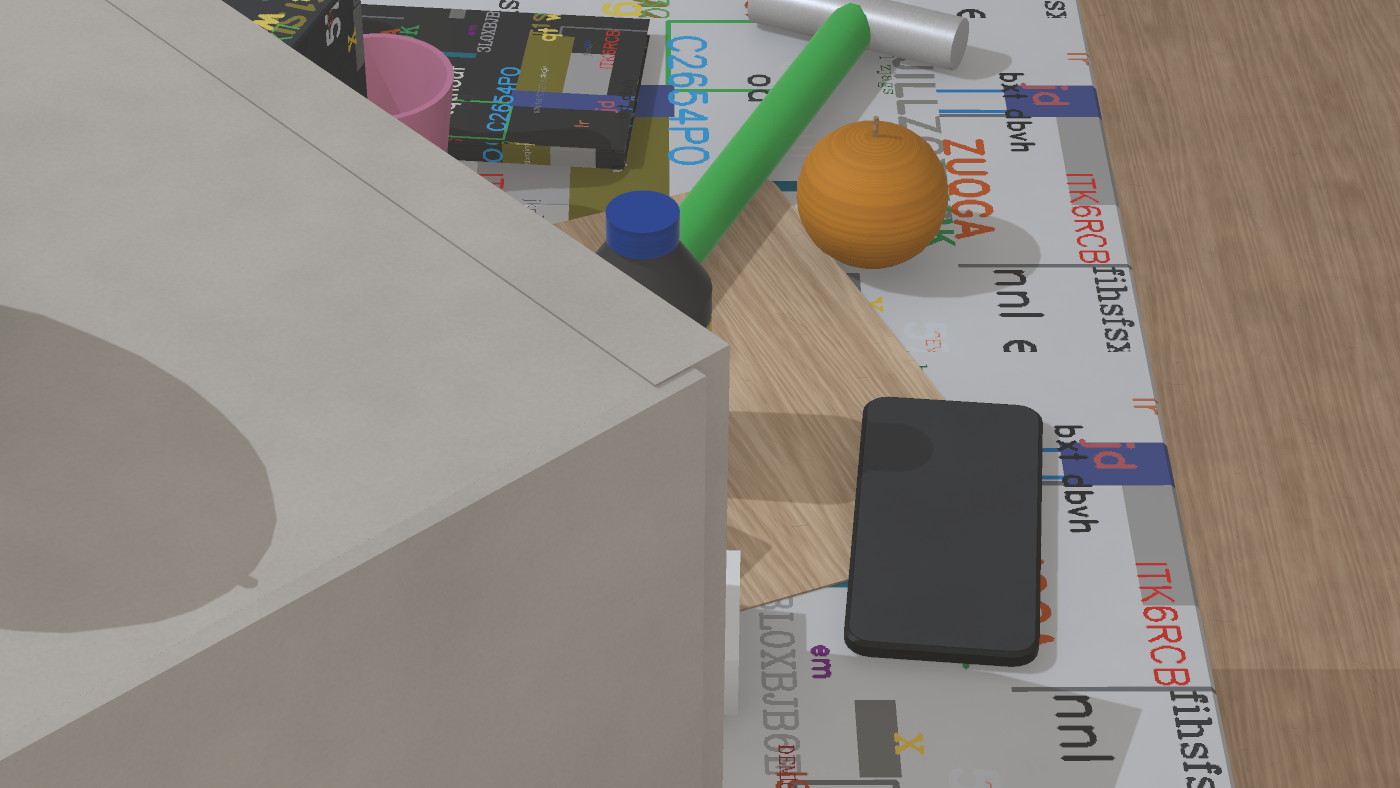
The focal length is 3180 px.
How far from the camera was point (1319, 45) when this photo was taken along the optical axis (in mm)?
2897

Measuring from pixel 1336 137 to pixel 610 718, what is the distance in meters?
2.285

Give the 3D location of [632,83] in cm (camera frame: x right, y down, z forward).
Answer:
(-3.3, -15.3, 156.6)

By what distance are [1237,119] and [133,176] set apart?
2282mm

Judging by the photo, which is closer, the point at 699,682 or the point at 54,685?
the point at 54,685

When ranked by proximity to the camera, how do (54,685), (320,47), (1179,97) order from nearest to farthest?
1. (54,685)
2. (320,47)
3. (1179,97)

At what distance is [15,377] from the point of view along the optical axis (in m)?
0.553

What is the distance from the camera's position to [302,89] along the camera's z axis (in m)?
0.625

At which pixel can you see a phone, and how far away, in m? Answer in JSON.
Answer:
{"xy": [947, 533], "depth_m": 1.302}

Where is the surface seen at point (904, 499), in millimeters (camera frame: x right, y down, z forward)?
(85, 44, 1319)

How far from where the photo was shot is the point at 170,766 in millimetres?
507

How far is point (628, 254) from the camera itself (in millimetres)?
1276

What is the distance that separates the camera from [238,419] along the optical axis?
0.544 m

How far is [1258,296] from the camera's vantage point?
259.3 centimetres

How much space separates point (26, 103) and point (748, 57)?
1002mm

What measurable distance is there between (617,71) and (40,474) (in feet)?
3.473

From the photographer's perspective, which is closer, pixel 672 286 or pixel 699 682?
pixel 699 682

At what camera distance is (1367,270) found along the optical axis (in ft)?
8.605
